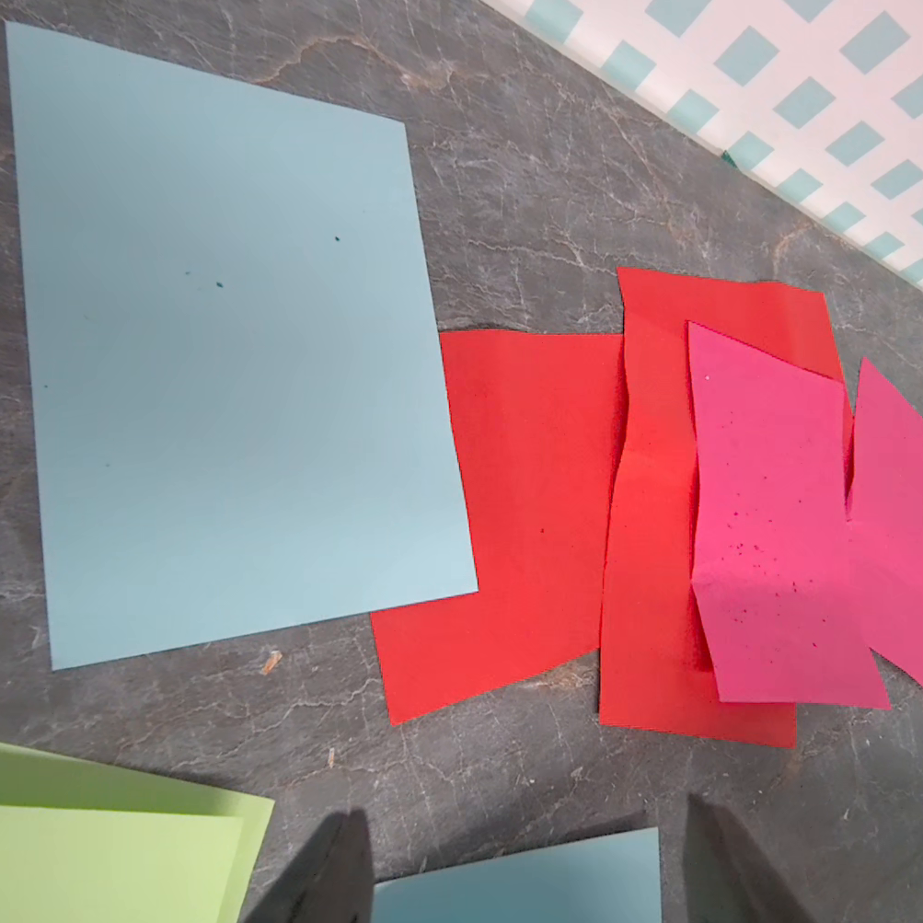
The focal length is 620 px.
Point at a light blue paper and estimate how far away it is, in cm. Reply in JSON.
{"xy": [248, 475], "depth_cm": 22.8}
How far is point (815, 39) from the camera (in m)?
0.391
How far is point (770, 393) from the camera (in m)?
0.401
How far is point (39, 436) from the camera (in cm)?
19.7
